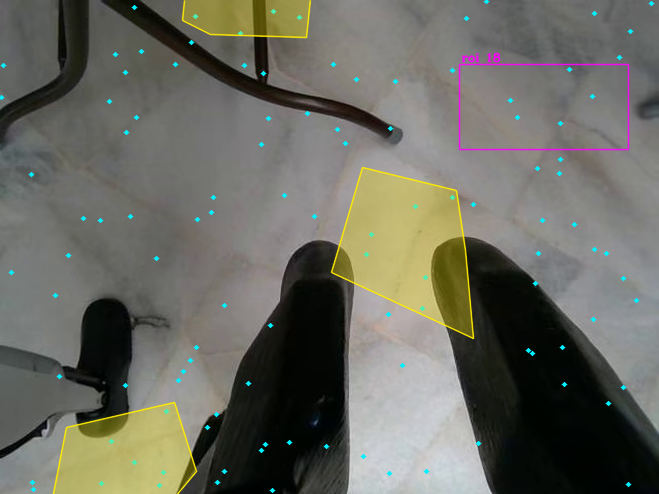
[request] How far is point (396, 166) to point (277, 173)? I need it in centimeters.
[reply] 19.2 centimeters
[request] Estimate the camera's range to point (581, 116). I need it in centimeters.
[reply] 70.3 centimeters
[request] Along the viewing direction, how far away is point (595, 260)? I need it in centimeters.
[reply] 68.9 centimeters
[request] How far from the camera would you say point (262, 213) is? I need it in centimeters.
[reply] 65.4 centimeters
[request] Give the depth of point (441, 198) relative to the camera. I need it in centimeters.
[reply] 67.5 centimeters
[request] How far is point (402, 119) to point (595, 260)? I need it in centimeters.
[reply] 39.6 centimeters
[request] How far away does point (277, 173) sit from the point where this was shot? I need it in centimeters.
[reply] 65.9 centimeters
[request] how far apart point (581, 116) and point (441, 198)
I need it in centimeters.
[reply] 28.4 centimeters
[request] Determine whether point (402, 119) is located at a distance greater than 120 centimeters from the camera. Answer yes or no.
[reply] No
